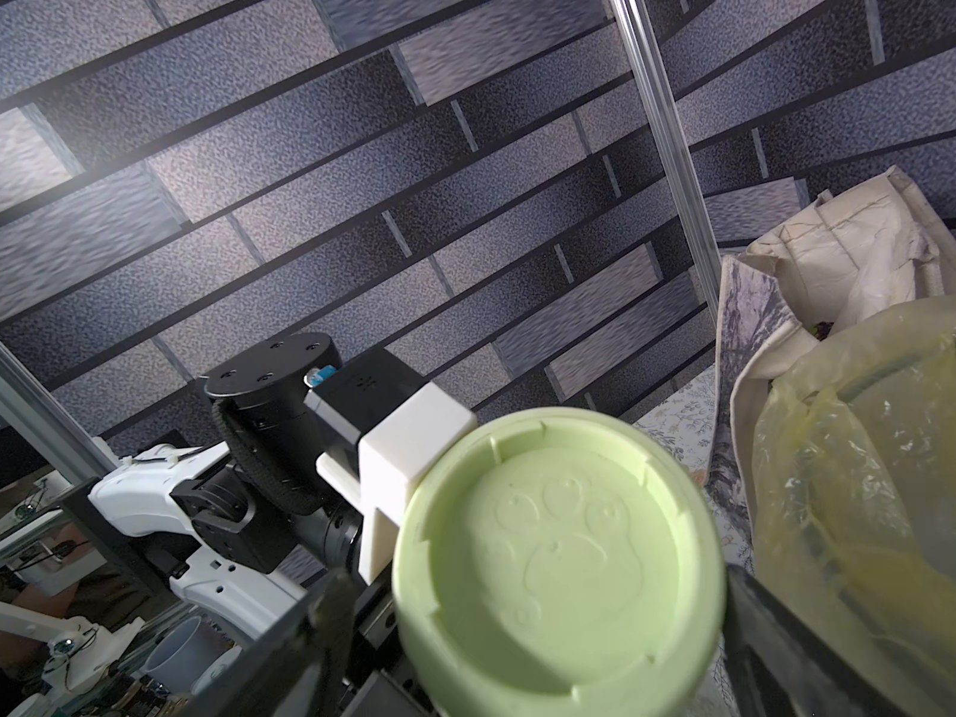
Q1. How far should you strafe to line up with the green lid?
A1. 6 mm to the right

